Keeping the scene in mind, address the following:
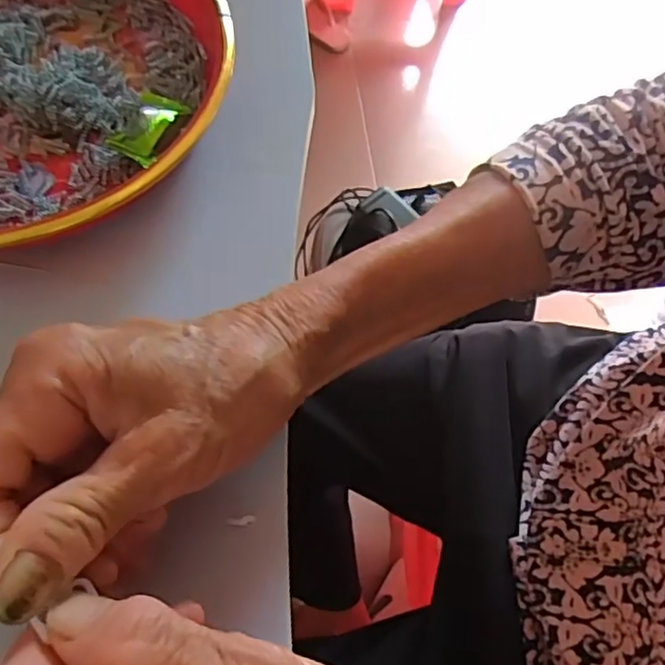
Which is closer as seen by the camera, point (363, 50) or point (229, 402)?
point (229, 402)

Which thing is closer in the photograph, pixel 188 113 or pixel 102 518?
pixel 102 518

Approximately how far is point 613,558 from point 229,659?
222 millimetres

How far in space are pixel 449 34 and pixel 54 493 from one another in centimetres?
172.9

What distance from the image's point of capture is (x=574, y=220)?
0.870ft

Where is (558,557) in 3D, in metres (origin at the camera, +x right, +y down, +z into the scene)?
(0.115, 0.114, 0.322)

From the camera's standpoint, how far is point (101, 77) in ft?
1.053

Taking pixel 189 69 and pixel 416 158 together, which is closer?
pixel 189 69

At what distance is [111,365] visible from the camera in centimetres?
18.1

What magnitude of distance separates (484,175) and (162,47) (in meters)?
0.187

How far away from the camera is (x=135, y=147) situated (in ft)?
0.953

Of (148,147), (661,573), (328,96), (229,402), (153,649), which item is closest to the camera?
(153,649)

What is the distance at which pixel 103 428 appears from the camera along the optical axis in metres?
0.187

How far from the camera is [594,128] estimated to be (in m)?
0.271

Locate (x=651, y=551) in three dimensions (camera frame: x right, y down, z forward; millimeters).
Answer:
(138, 94, 273)

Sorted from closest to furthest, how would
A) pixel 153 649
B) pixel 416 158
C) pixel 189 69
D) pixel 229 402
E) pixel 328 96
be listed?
pixel 153 649, pixel 229 402, pixel 189 69, pixel 328 96, pixel 416 158

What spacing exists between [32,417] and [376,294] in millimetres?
121

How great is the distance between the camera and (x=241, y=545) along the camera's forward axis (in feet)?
0.741

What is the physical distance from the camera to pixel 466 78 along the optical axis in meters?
1.711

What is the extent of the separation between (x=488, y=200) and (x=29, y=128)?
221mm

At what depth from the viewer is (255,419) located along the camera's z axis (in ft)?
0.639

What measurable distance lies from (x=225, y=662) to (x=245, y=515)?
81 mm

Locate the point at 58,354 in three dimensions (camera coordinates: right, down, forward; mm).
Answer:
(-78, 6, 180)
